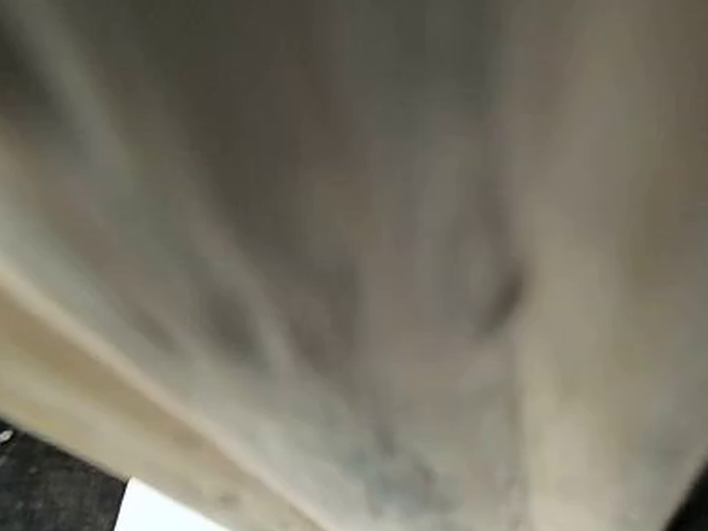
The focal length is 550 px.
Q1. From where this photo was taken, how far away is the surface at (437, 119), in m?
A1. Roughly 0.045 m.

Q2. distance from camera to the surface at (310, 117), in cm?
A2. Roughly 4.6 cm.

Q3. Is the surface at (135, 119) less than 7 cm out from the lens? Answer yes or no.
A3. Yes.

